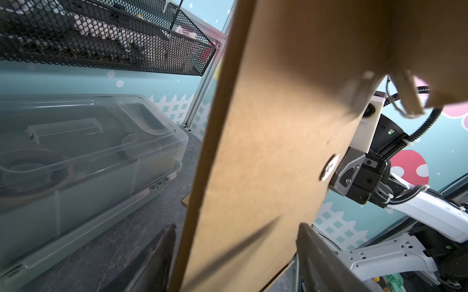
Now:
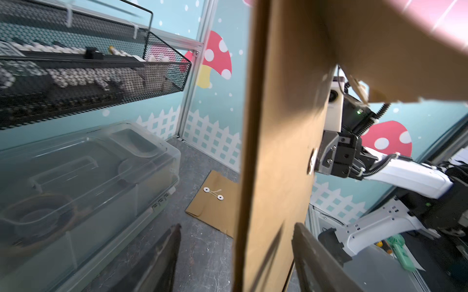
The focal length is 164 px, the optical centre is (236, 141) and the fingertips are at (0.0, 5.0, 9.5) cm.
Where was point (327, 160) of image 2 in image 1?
[346, 179]
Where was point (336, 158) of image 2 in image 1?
[356, 180]
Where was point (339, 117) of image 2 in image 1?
[371, 135]
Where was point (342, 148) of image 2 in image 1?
[366, 171]
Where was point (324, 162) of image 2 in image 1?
[341, 179]
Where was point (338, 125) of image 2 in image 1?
[368, 144]
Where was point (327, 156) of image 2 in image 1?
[346, 174]
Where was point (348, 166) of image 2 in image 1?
[369, 192]
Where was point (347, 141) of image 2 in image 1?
[374, 165]
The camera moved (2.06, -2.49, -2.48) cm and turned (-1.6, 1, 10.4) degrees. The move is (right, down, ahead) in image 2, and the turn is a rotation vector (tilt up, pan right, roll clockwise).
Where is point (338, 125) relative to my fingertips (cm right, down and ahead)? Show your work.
Same point in image 1: (368, 144)
Lens distortion: small
Without the rotation = (368, 144) rotated by (1.6, -1, -10.4) degrees = (362, 116)
Disparity in x = 362 - 338 = 24 px
Pixels from centre = 362 - 236 = 126 px
Depth = (focal length * move right - pixels from centre * move ahead) / disparity = (164 * 2.06 - 126 * (-2.48)) / 24 = (337.84 - (-312.48)) / 24 = 650.32 / 24 = 27.1 cm
Right of the camera: about 17.0 cm
Down from the camera: about -2.5 cm
Offset = (right, down, depth) - fingertips = (17.0, -2.5, 27.1) - (0.0, 5.0, 9.5) = (17.0, -7.5, 17.6) cm
Between the fingers? no
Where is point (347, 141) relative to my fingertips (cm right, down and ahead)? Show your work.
Same point in image 1: (374, 165)
Lens distortion: small
Without the rotation = (374, 165) rotated by (1.6, -1, -10.4) degrees = (371, 135)
Disparity in x = 371 - 347 = 24 px
Pixels from centre = 371 - 236 = 135 px
Depth = (focal length * move right - pixels from centre * move ahead) / disparity = (164 * 2.06 - 135 * (-2.48)) / 24 = (337.84 - (-334.8)) / 24 = 672.64 / 24 = 28.0 cm
Right of the camera = (x - centre x) * depth / focal length = (347 - 236) * 28.0 / 164 = 19.0 cm
Down from the camera = (y - centre y) * depth / focal length = (141 - 141) * 28.0 / 164 = 0.0 cm
Offset = (right, down, depth) - fingertips = (19.0, 0.0, 28.0) - (0.0, 5.0, 9.5) = (19.0, -5.0, 18.5) cm
Between the fingers? no
